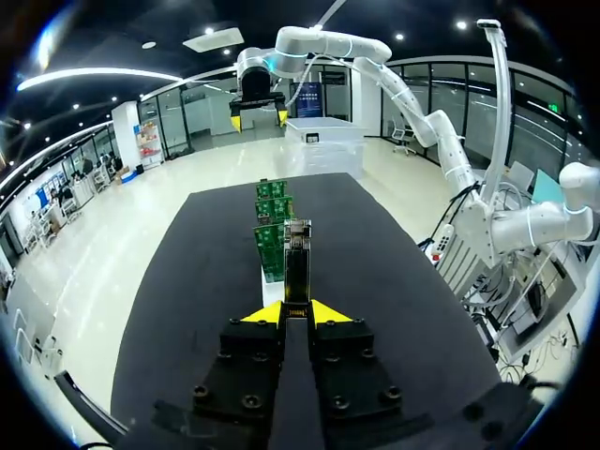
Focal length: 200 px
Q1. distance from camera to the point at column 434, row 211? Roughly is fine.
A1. 2.02 meters, roughly.

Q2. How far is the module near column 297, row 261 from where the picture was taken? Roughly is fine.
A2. Roughly 0.12 meters.

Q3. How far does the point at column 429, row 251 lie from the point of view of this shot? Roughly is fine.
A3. Around 0.70 meters.

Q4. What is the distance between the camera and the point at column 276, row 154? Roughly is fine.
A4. 3.90 meters from the camera.

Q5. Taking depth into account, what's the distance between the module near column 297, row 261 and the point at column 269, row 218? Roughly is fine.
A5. Looks like 0.16 meters.

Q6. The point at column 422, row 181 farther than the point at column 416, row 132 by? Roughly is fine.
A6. Looks like 2.11 meters.

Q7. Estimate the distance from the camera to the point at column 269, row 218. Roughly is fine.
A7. Around 0.27 meters.

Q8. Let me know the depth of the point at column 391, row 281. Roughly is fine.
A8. It's roughly 0.35 meters from the lens.

